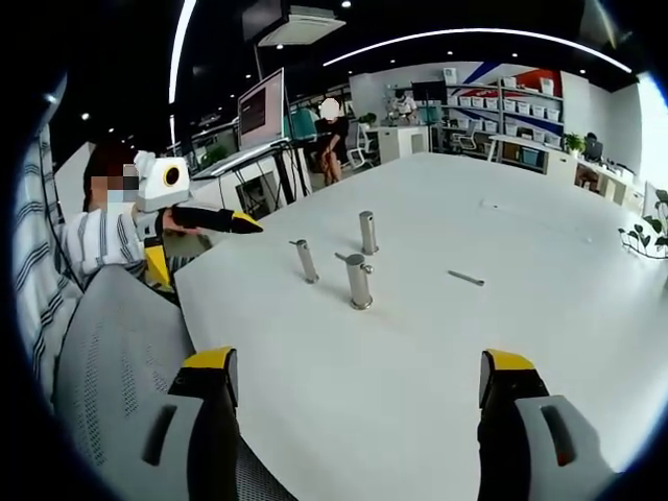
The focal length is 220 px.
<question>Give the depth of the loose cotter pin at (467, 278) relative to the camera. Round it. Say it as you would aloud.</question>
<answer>twenty-six centimetres</answer>
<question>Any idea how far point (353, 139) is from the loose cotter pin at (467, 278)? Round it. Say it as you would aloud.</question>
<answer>two hundred sixty centimetres</answer>
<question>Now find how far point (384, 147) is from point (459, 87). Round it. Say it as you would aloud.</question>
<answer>two hundred ninety-five centimetres</answer>
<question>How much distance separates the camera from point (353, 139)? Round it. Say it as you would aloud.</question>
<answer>two hundred forty-three centimetres</answer>
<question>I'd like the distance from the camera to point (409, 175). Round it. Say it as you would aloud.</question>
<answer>sixty-seven centimetres</answer>
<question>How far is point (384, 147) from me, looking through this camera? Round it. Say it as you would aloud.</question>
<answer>three hundred twenty centimetres</answer>
